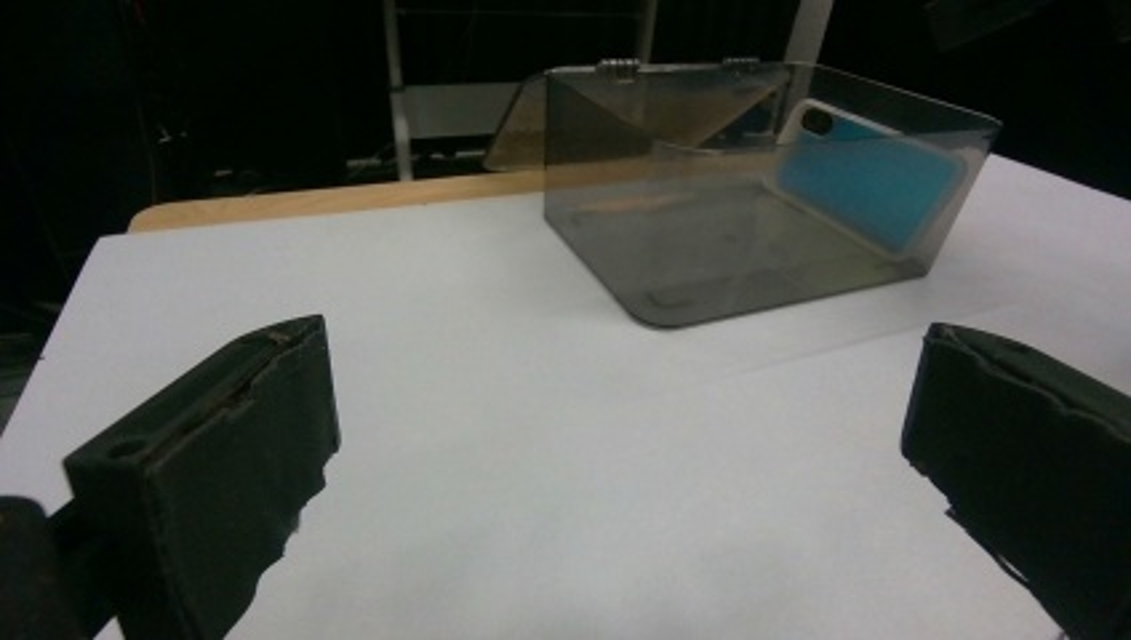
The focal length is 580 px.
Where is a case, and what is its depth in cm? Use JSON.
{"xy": [758, 182], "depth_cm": 27.6}
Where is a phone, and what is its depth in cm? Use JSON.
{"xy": [865, 177], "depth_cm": 30.3}
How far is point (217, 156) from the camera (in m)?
1.74
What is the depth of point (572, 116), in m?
0.34
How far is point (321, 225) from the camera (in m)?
0.39
